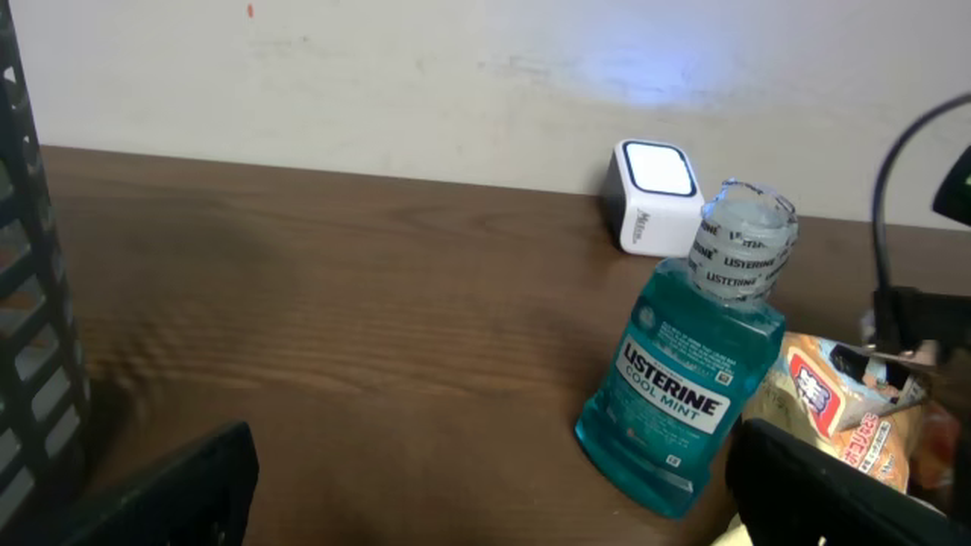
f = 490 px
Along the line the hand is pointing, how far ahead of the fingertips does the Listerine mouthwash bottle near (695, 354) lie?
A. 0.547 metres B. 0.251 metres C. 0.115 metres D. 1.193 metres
C.

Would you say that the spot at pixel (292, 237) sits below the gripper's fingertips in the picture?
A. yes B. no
B.

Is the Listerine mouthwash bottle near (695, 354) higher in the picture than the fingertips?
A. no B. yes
B.

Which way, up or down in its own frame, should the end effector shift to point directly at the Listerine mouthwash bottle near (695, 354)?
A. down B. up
A.

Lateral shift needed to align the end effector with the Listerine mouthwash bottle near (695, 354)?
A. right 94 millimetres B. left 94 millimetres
A.

